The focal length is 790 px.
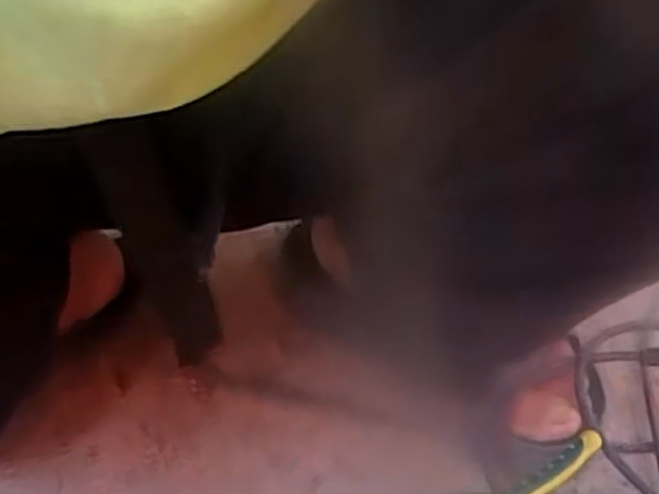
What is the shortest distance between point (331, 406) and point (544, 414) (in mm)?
147

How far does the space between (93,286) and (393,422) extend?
242 millimetres

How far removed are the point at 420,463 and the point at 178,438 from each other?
0.165 metres

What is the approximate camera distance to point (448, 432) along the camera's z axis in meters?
0.497

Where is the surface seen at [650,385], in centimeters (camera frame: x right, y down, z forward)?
(22.4, 9.7, 52.5)

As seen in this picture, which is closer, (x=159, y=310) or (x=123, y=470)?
(x=123, y=470)

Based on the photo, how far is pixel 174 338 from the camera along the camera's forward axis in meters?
0.589

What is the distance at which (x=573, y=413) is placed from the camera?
473 millimetres

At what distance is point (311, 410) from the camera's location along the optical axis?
542 mm

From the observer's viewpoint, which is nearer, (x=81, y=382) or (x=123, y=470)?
(x=123, y=470)

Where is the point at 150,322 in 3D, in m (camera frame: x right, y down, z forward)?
(-0.130, 0.057, 0.595)

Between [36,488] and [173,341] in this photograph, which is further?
[173,341]

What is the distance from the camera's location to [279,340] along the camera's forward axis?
22.92 inches

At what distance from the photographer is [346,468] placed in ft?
1.651

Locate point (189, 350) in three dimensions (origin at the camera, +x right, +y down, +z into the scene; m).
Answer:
(-0.101, 0.077, 0.583)

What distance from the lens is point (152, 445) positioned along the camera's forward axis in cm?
53.0

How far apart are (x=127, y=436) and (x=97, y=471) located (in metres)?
0.030

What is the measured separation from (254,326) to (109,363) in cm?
10.6

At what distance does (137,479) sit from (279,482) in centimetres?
9.1

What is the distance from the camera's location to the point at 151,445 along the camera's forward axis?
20.90 inches

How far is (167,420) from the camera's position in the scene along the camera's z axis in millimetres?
545
